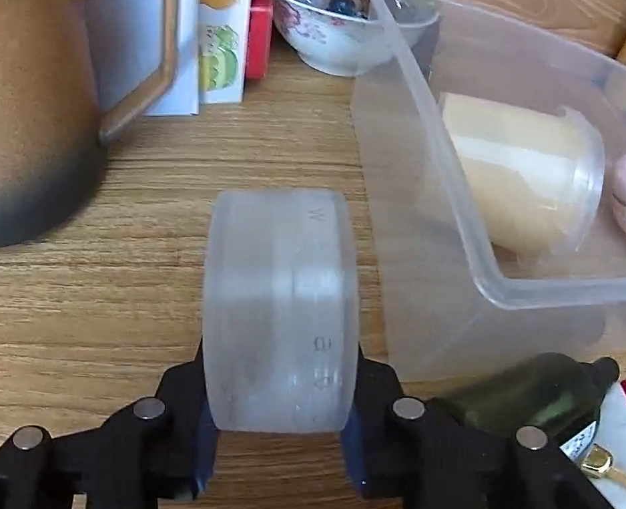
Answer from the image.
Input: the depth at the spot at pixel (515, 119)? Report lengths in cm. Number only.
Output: 13.6
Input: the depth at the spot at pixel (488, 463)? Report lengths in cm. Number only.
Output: 6.6
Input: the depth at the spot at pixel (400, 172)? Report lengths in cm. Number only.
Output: 13.2
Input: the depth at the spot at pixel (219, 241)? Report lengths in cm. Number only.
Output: 8.1
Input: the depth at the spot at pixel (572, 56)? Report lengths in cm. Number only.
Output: 17.8
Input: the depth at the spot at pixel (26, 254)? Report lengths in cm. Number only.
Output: 13.1
